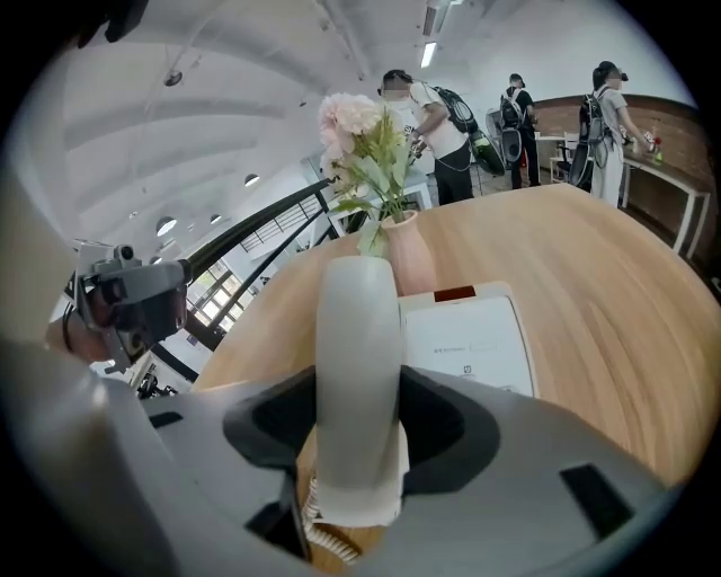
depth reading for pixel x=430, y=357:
12.9 centimeters
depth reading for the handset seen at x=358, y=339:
9.0 centimeters
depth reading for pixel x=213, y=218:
533.0 centimeters
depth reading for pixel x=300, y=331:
33.0 centimeters
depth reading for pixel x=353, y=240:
59.4 centimeters
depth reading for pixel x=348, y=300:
9.5 centimeters
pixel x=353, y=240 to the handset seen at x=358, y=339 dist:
53.9 centimeters
